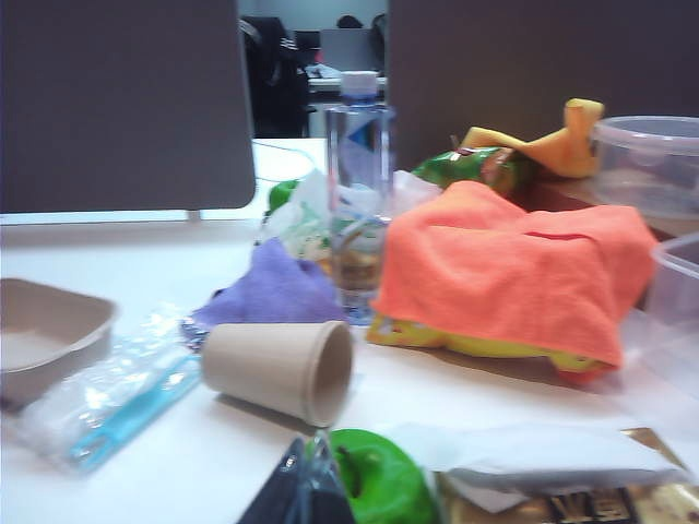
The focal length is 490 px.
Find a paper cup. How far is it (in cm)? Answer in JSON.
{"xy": [287, 368], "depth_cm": 31.9}
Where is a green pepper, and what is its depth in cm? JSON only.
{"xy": [382, 479], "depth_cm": 22.5}
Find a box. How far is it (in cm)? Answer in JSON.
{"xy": [647, 153], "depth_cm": 48.8}
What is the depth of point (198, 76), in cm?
61.6
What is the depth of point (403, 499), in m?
0.217
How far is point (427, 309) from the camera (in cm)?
40.8
